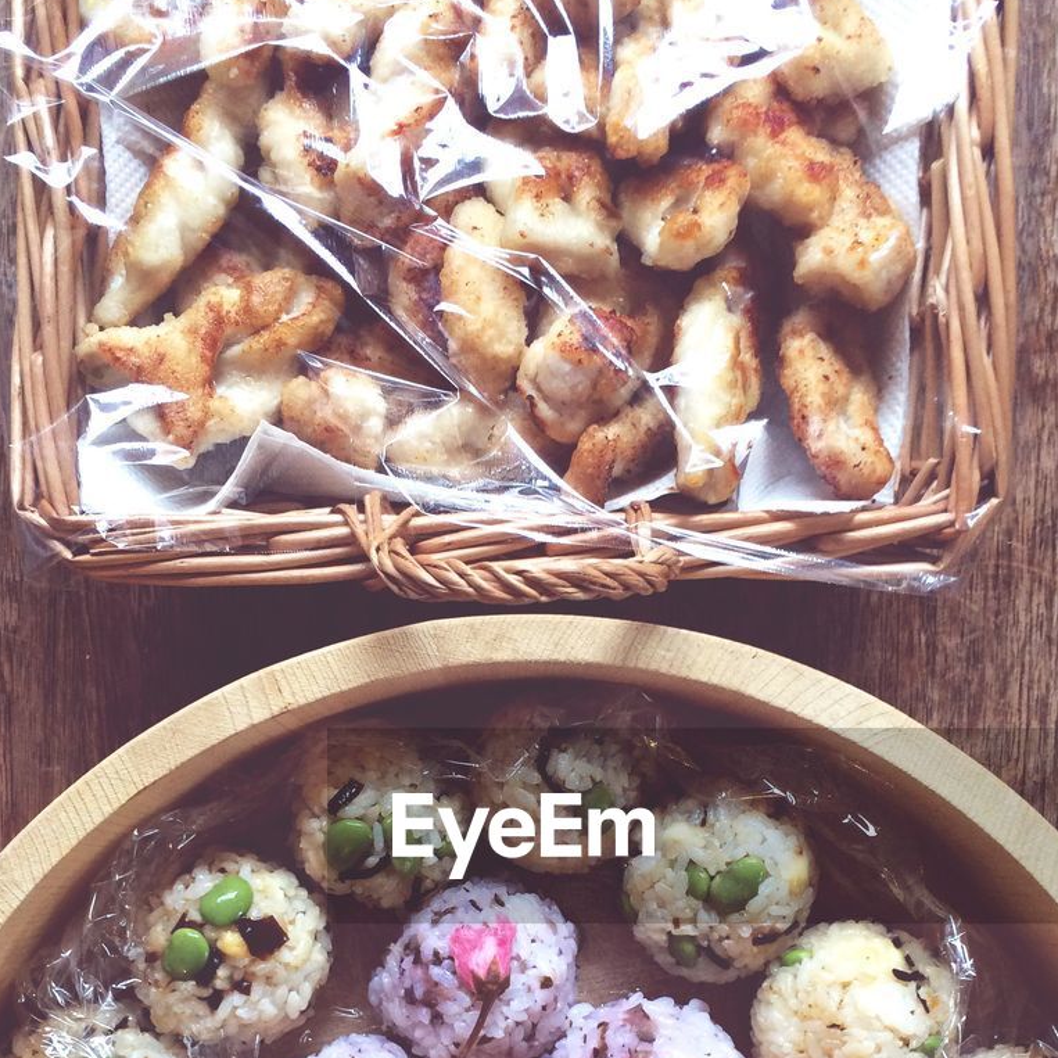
Looking through the camera, the fried chicken piece seen at (182, 201) is about 467 millimeters away.
A string stretched from point (108, 101) to the fried chicken piece seen at (182, 201) would measure 32 millimeters.
The estimated depth of point (108, 101) from the camera is 474 millimeters.
